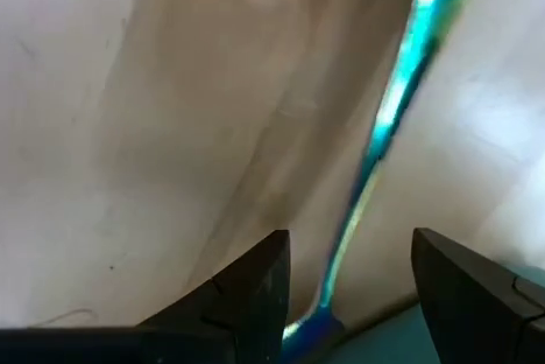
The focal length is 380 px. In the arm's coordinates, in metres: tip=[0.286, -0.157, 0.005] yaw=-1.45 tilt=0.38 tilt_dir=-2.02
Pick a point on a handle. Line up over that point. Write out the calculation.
Handle: pixel (346, 230)
Going straight down, the gripper lands at: (334, 212)
Error right in the picture ~ 0.005 m
Error up in the picture ~ -0.009 m
Picture right, in the arm's axes = (cos(yaw), sin(yaw)) = (cos(-1.45), sin(-1.45)) = (0.121, -0.993)
Picture up, in the arm's axes = (-sin(yaw), cos(yaw)) = (0.993, 0.121)
Move = error right * picture right + error up * picture up = 0.005 * (0.121, -0.993) + (-0.009) * (0.993, 0.121) = (-0.008, -0.006) m
Target = tip + move = (0.286, -0.157) + (-0.008, -0.006) = (0.278, -0.163) m
Length of the move = sqrt((-0.008)**2 + (-0.006)**2) = 0.010 m
Lined up to begin with (within 0.02 m)? 0.010 < 0.02, so yes
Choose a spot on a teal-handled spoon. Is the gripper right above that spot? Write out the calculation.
Teal-handled spoon: pixel (389, 106)
Going straight down, the gripper lands at: (334, 212)
Error right in the picture ~ 0.016 m
Error up in the picture ~ 0.035 m
Picture right, in the arm's axes = (cos(yaw), sin(yaw)) = (cos(-1.45), sin(-1.45)) = (0.121, -0.993)
Picture up, in the arm's axes = (-sin(yaw), cos(yaw)) = (0.993, 0.121)
Move = error right * picture right + error up * picture up = 0.016 * (0.121, -0.993) + 0.035 * (0.993, 0.121) = (0.037, -0.012) m
Target = tip + move = (0.286, -0.157) + (0.037, -0.012) = (0.323, -0.169) m
Length of the move = sqrt(0.037**2 + (-0.012)**2) = 0.039 m
Lined up (within 0.02 m)? 0.039 >= 0.02, so no
